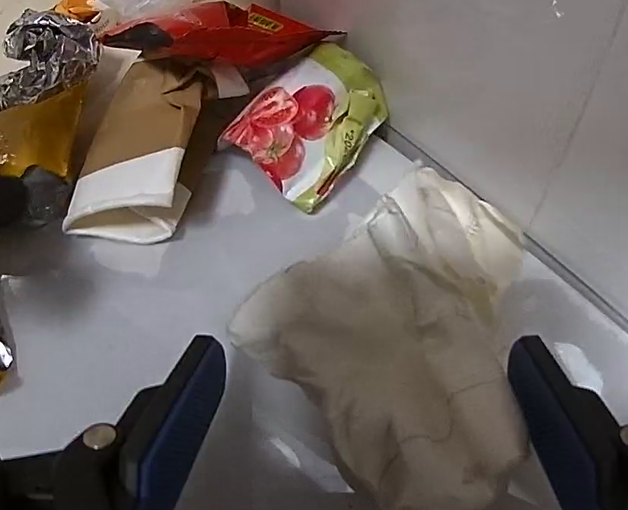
Query: Seen from the camera, which is farther off, point <337, 303> or the tomato-print sachet at <312, 128>?
Result: The tomato-print sachet at <312, 128>.
Query: Say the depth of the crumpled white paper wad at <402, 379>.
Result: 3.8 inches.
Query: Point <572, 492> — depth?
Result: 2.7 inches.
Query: How much greater is the camera distance to point <34, 348> than to point <486, 457>?
Result: 2.3 inches.
Query: What depth would a depth sensor at the camera report for point <33, 81>?
Result: 7.3 inches.
Query: What distance is point <97, 345> from the camera at?
Result: 5.6 inches.
